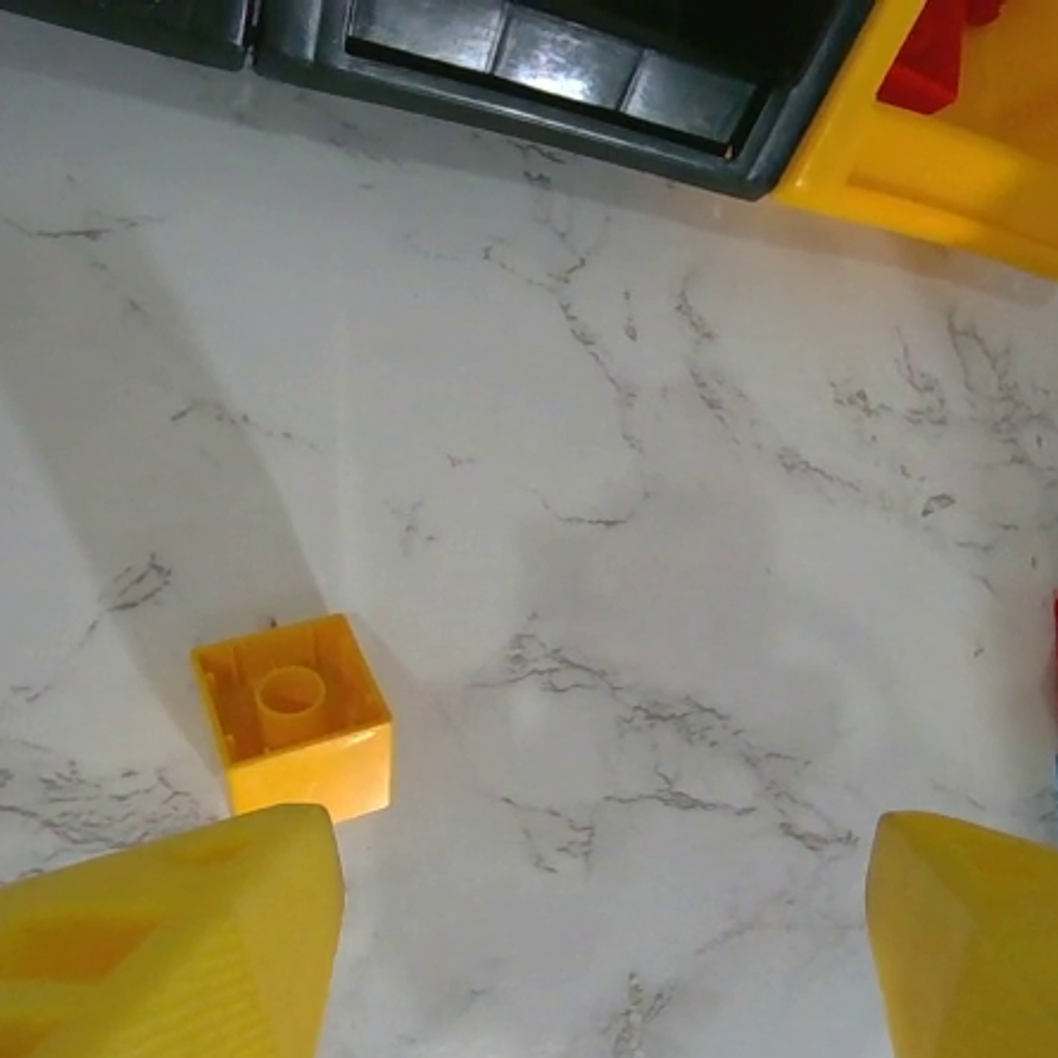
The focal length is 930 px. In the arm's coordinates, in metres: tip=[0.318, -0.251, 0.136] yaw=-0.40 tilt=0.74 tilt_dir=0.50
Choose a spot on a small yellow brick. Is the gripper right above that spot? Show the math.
Small yellow brick: pixel (293, 714)
Spot straight below the gripper: (364, 740)
Offset right in the picture ~ -0.013 m
Offset up in the picture ~ 0.004 m
Picture right, in the arm's axes = (cos(yaw), sin(yaw)) = (cos(-0.40), sin(-0.40)) = (0.921, -0.389)
Picture up, in the arm's axes = (-sin(yaw), cos(yaw)) = (0.389, 0.921)
Move = offset right * picture right + offset up * picture up = -0.013 * (0.921, -0.389) + 0.004 * (0.389, 0.921) = (-0.010, 0.009) m
Goal = tip + move = (0.318, -0.251) + (-0.010, 0.009) = (0.308, -0.242) m
Distance to move = sqrt((-0.010)**2 + 0.009**2) = 0.013 m
Lined up (within 0.02 m)? 0.013 < 0.02, so yes
